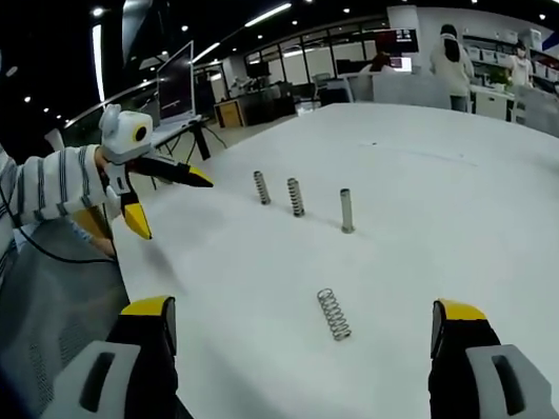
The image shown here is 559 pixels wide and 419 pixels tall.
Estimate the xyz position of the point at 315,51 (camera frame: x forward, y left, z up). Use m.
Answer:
(4.842, -0.866, 4.267)

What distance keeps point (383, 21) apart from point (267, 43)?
3186 mm

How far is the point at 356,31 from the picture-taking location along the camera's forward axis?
405.5 cm

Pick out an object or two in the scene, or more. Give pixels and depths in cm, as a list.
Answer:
- spring [335, 313]: 18.6 cm

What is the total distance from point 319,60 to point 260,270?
6.277 m

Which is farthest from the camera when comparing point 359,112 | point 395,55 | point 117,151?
point 395,55

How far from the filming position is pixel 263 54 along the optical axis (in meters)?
5.208

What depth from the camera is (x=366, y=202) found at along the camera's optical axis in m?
0.315

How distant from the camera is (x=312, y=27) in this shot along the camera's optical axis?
4297 mm

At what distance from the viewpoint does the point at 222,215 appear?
0.383 m

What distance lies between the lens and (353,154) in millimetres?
474

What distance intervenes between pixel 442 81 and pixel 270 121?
14.547 ft

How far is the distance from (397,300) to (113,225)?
2.126 feet

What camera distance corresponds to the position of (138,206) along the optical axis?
0.762 ft

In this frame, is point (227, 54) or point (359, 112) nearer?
point (359, 112)

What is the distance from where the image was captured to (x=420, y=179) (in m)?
0.330

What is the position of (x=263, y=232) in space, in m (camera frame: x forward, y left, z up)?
(0.318, 0.023, -0.032)

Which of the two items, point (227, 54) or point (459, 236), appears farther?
point (227, 54)
